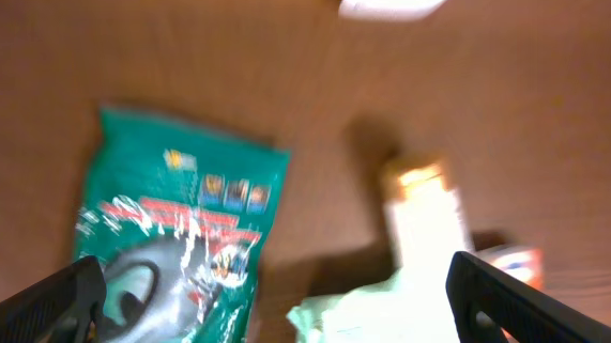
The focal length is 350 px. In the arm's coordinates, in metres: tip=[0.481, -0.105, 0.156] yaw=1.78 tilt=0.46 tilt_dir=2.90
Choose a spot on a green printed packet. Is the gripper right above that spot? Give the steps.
Green printed packet: at (183, 184)
Where the gripper would land: (232, 190)
Error right in the image ≈ -0.033 m
Error up in the image ≈ 0.005 m
Image right, in the arm's axes = (cos(yaw), sin(yaw)) = (cos(1.78), sin(1.78)) = (-0.208, 0.978)
Image up, in the arm's axes = (-sin(yaw), cos(yaw)) = (-0.978, -0.208)
Move = error right × image right + error up × image up = -0.033 × (-0.208, 0.978) + 0.005 × (-0.978, -0.208) = (0.002, -0.033) m
Goal = tip + move = (0.481, -0.105) + (0.002, -0.033) = (0.483, -0.138) m
Length of the move = √(0.002² + (-0.033)²) = 0.033 m
Lined up (within 0.02 m)? 0.033 ≥ 0.02, so no
